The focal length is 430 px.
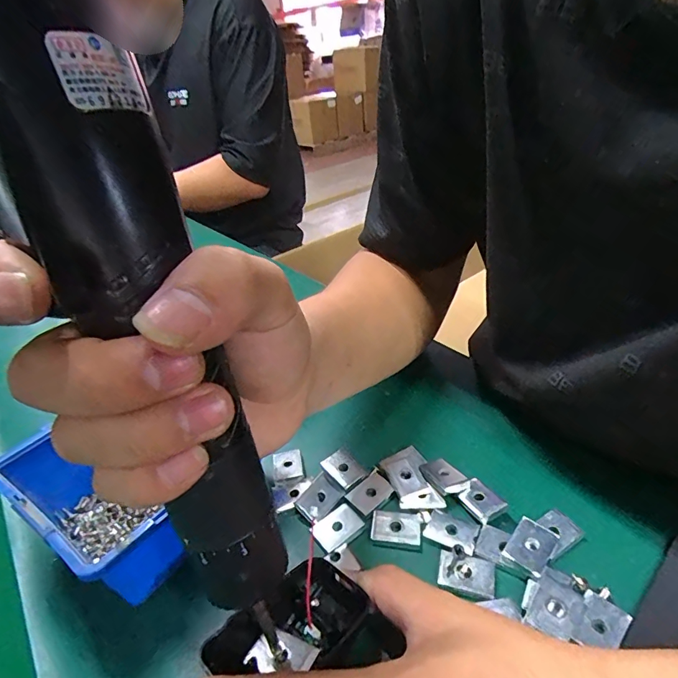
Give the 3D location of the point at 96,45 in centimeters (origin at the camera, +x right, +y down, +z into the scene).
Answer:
(-5.6, -6.7, 9.9)

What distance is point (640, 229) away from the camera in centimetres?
17.9

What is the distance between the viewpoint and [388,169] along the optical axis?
11.82 inches

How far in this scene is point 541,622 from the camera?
200 mm

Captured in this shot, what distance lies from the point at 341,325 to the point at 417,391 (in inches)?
5.42

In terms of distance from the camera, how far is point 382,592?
0.195 meters

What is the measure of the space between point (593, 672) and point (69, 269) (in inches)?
8.02

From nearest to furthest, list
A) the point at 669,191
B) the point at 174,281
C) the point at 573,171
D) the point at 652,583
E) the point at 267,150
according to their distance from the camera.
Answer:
the point at 174,281, the point at 669,191, the point at 573,171, the point at 652,583, the point at 267,150

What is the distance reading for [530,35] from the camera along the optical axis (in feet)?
0.613

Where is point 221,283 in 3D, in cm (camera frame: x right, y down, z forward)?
(-3.0, -1.4, 11.1)

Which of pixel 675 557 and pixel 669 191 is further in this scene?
pixel 675 557

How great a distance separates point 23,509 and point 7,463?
0.129ft

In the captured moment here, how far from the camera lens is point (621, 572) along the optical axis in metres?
0.226

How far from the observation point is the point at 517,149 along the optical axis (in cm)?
20.9

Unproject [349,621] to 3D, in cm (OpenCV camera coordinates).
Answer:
(0.5, 13.0, 20.1)

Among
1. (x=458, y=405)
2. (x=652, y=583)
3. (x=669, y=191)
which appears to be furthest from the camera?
(x=458, y=405)

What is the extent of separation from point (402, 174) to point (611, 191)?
0.452 feet

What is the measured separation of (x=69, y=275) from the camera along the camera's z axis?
0.112 m

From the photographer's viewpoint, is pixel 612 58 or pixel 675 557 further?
pixel 675 557

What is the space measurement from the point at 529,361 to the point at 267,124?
712 mm

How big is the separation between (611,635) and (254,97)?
853 mm

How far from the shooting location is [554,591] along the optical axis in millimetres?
212

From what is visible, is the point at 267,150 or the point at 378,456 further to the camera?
the point at 267,150
